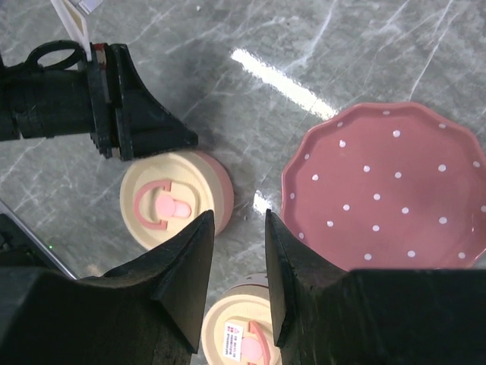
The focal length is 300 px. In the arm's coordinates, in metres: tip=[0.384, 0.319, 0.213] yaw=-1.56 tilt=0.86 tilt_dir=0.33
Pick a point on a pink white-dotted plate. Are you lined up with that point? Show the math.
Pink white-dotted plate: pixel (383, 182)
Where the gripper would land, going straight down: (305, 185)
Offset right in the image ≈ 0.077 m
Offset up in the image ≈ 0.006 m
Image right, in the arm's axes = (cos(yaw), sin(yaw)) = (cos(-1.56), sin(-1.56)) = (0.011, -1.000)
Image up, in the arm's axes = (-sin(yaw), cos(yaw)) = (1.000, 0.011)
Move = offset right × image right + offset up × image up = 0.077 × (0.011, -1.000) + 0.006 × (1.000, 0.011) = (0.007, -0.077) m
Goal = tip + move = (0.384, 0.319) + (0.007, -0.077) = (0.391, 0.242) m
Length of the move = √(0.007² + (-0.077)²) = 0.077 m
Lined up (within 0.02 m)? 0.077 ≥ 0.02, so no
